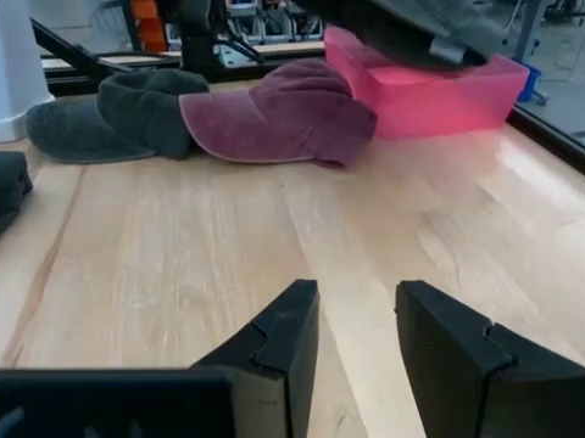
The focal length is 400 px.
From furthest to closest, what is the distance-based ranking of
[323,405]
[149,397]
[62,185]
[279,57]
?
[279,57], [62,185], [323,405], [149,397]

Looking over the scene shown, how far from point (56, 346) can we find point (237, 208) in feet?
0.547

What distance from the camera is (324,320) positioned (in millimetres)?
257

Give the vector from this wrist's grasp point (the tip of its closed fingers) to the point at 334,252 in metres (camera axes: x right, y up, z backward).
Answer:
(0.015, -0.007, -0.199)

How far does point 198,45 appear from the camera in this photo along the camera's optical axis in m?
0.570

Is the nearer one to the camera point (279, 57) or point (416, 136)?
point (416, 136)

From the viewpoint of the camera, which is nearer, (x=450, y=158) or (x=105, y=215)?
(x=105, y=215)

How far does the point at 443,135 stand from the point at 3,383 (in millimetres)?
478

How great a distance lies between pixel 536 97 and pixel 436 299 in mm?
3188

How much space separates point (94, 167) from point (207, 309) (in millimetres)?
240

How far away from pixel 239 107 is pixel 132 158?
0.126 metres

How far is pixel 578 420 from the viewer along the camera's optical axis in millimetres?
40

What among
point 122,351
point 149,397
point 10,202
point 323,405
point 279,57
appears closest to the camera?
point 149,397

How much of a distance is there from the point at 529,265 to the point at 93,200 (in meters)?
0.375

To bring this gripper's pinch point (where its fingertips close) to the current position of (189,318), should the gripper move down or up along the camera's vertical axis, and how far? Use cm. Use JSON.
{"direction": "down", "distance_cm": 4.6}

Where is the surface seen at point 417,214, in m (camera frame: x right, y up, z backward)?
(0.110, 0.004, -0.340)

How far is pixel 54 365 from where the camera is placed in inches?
9.46

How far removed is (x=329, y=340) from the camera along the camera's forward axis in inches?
9.64

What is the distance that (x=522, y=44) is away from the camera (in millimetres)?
2844

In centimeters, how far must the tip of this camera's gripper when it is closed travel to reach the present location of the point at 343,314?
15.9

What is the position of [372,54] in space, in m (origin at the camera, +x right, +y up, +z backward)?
(0.096, 0.198, -0.469)

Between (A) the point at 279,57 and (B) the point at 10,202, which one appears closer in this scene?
(B) the point at 10,202

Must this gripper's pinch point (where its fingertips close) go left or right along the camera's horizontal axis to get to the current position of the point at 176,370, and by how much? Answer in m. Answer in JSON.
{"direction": "left", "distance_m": 0.029}

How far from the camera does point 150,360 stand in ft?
0.787

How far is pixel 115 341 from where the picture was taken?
9.91 inches

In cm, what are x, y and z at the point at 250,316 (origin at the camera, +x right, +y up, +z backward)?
(-2.7, -6.5, -26.2)

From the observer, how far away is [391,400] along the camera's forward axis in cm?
21.3
